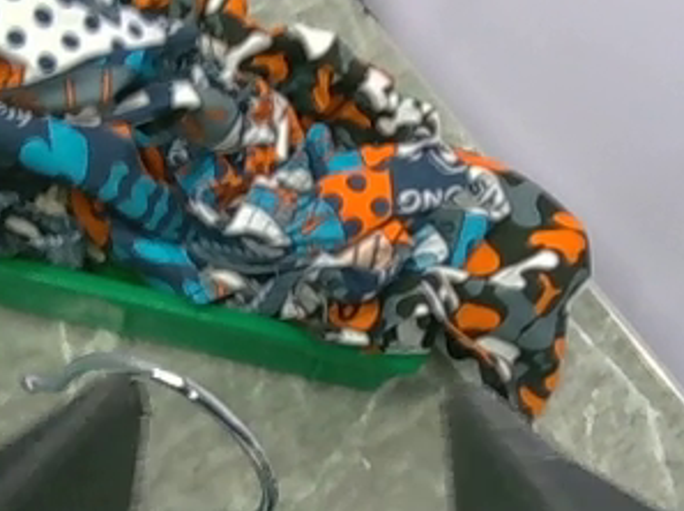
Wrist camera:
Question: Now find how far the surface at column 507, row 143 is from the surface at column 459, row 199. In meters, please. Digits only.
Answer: 0.272

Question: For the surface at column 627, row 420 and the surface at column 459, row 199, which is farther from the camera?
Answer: surface at column 627, row 420

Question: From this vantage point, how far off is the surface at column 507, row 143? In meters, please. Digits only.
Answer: 0.820

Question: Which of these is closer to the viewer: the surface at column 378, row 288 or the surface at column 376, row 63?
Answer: surface at column 378, row 288

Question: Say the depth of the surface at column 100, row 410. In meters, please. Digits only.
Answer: 0.123

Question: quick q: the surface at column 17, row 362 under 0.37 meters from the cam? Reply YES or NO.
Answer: NO

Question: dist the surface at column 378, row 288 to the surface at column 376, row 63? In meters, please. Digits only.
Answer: 0.366

